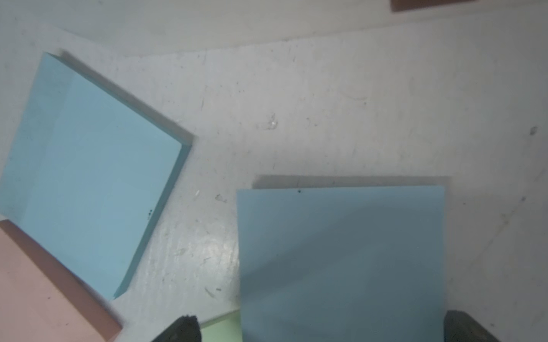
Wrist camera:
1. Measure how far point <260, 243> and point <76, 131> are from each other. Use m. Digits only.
0.099
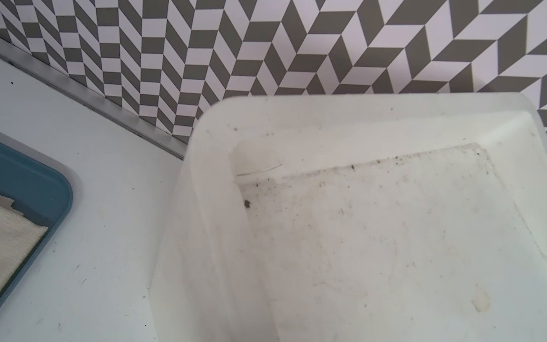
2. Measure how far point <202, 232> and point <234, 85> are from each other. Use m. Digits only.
0.273
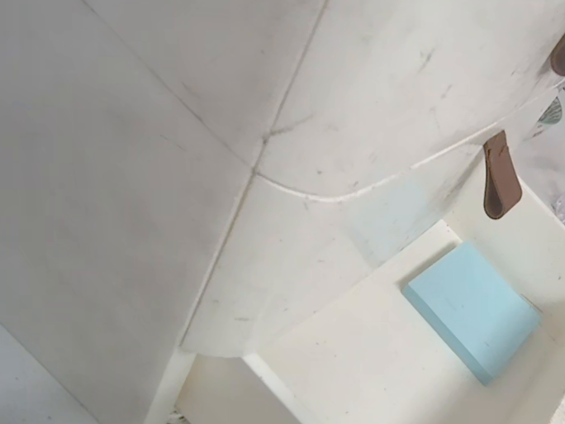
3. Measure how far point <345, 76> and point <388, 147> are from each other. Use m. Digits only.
0.034
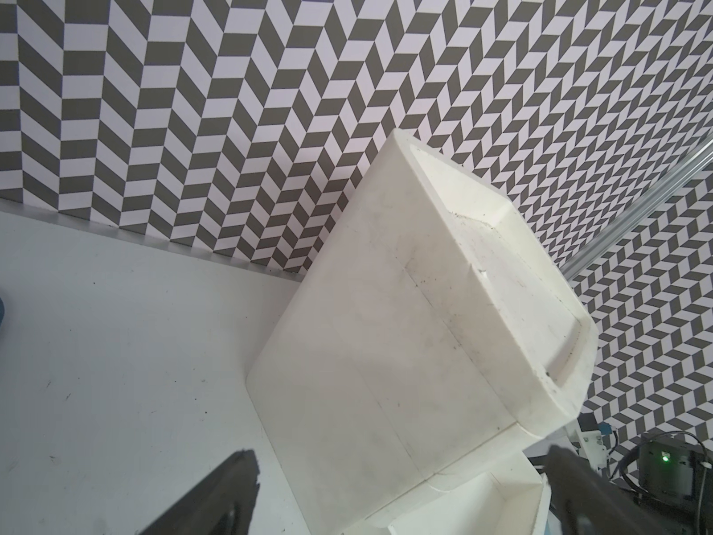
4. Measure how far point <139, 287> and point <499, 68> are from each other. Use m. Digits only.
0.501
